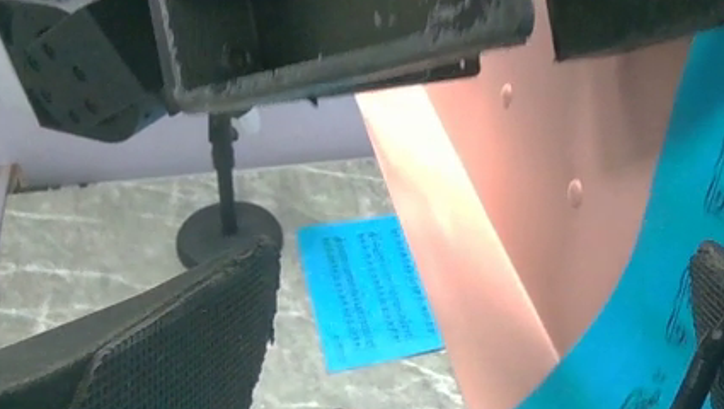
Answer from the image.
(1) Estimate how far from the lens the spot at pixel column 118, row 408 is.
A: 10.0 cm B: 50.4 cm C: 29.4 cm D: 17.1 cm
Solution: A
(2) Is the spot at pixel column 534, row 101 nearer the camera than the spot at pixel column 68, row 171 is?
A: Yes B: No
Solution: A
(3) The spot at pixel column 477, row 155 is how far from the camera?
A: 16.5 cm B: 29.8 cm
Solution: B
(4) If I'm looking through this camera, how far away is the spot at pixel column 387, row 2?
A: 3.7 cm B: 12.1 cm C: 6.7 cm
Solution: B
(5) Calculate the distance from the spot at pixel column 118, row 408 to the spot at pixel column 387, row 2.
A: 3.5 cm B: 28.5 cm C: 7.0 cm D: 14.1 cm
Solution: C
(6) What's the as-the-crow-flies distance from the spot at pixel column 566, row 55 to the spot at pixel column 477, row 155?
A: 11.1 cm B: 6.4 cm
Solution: A
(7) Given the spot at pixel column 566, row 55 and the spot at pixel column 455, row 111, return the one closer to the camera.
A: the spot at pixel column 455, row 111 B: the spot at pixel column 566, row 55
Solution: B
